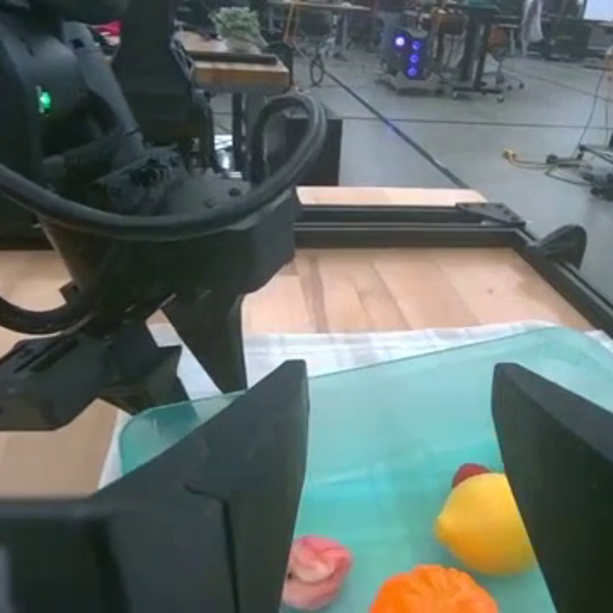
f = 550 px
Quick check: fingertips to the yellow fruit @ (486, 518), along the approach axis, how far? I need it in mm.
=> The gripper's remaining advance to be level with the yellow fruit @ (486, 518) is 96 millimetres.
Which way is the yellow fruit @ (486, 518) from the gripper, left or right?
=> In this image, the yellow fruit @ (486, 518) sits on the gripper's right.
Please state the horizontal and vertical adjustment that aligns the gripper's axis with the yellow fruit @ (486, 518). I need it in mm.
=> The alignment correction needed for the yellow fruit @ (486, 518) in gripper coordinates is 54 millimetres to the right and 118 millimetres down.
